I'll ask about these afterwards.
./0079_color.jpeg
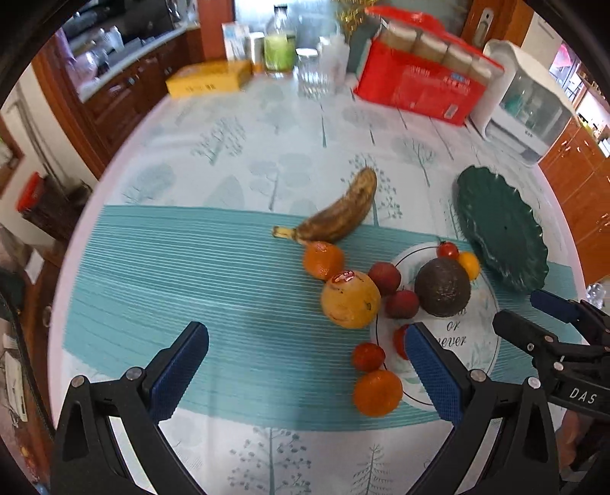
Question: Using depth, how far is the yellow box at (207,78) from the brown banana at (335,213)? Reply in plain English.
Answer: Going straight from the yellow box at (207,78) to the brown banana at (335,213) covers 43 centimetres.

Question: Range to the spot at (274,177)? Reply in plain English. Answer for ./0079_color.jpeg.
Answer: Along the camera's viewing axis, the spot at (274,177) is 29 centimetres out.

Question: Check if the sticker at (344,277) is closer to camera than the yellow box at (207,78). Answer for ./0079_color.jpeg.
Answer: yes

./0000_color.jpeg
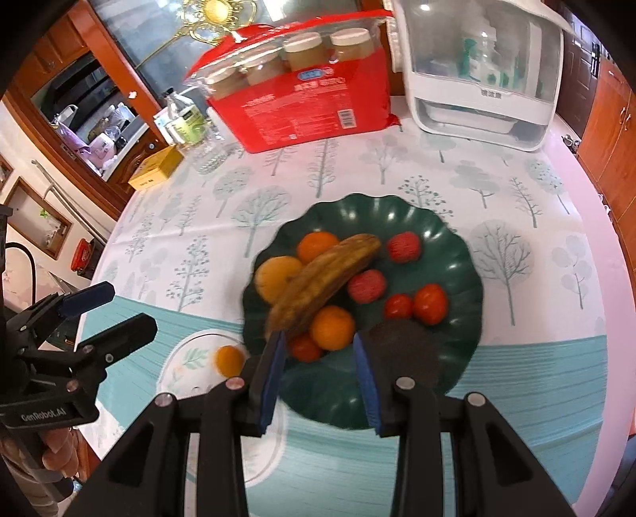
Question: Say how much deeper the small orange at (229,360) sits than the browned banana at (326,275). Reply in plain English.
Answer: Seen from the camera, the small orange at (229,360) lies further off than the browned banana at (326,275) by about 3 centimetres.

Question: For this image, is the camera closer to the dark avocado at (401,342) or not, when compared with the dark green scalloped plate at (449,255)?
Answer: yes

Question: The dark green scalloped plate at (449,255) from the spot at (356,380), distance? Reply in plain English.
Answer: The actual distance between the dark green scalloped plate at (449,255) and the spot at (356,380) is close to 15 centimetres.

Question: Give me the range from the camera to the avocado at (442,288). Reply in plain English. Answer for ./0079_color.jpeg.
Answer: The avocado at (442,288) appears at a camera distance of 20 centimetres.

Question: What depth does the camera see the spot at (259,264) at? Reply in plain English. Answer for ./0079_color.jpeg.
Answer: As far as I can tell, the spot at (259,264) is 24 centimetres from the camera.

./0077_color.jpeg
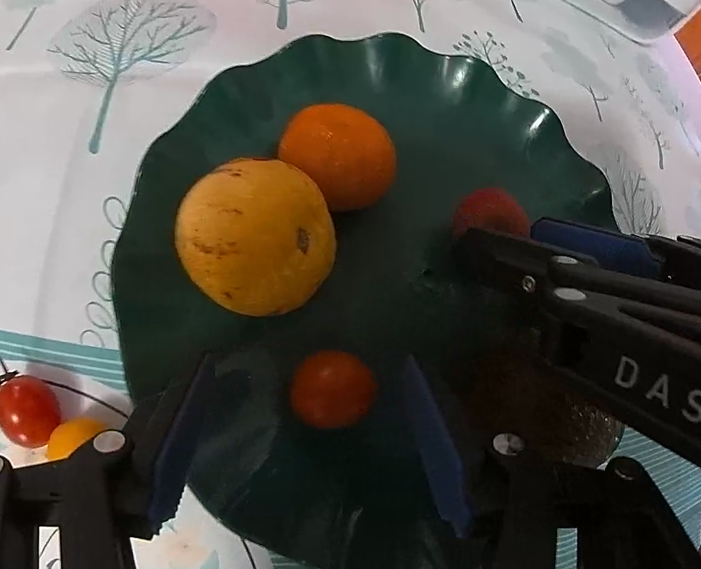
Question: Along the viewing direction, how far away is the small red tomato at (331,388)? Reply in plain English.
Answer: The camera depth at the small red tomato at (331,388) is 14 centimetres.

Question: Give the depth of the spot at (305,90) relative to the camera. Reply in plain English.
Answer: From where the picture was taken, the spot at (305,90) is about 18 centimetres away.

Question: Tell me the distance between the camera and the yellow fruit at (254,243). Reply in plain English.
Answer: The yellow fruit at (254,243) appears at a camera distance of 12 centimetres.

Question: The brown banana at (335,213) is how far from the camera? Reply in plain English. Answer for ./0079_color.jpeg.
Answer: The distance between the lens and the brown banana at (335,213) is 24 centimetres.

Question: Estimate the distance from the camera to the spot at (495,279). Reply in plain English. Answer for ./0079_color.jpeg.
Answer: Looking through the camera, the spot at (495,279) is about 26 centimetres away.

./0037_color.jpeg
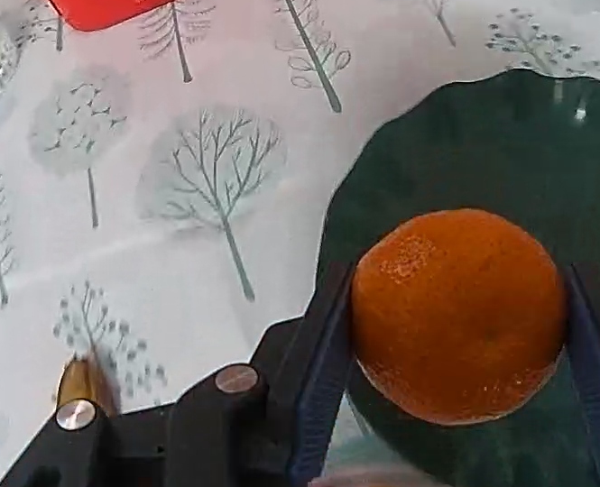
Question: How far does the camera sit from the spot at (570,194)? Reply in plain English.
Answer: In camera coordinates, the spot at (570,194) has a depth of 29 centimetres.

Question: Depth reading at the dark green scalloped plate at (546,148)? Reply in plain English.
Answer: From the lens, the dark green scalloped plate at (546,148) is about 29 centimetres away.

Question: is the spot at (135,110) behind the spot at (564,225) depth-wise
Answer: yes

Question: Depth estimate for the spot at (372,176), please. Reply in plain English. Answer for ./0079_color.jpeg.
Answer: The range from the camera to the spot at (372,176) is 27 centimetres.

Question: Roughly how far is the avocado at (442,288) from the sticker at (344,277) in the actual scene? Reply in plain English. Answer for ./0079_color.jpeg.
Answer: From the avocado at (442,288) to the sticker at (344,277) it is 10 centimetres.

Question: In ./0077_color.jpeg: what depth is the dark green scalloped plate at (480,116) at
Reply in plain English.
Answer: The dark green scalloped plate at (480,116) lies at roughly 20 centimetres from the camera.

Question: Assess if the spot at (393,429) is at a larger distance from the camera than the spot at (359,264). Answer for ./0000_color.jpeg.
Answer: no

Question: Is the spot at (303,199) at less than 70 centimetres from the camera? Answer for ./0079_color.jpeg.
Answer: yes

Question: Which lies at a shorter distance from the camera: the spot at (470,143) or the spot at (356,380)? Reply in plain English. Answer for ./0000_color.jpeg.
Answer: Of the spot at (356,380) and the spot at (470,143), the one nearer the lens is the spot at (356,380).

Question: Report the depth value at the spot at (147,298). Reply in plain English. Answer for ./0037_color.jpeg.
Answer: The distance from the camera to the spot at (147,298) is 32 centimetres.

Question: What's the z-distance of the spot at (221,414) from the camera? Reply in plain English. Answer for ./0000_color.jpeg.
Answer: The camera's distance to the spot at (221,414) comes out to 6 centimetres.

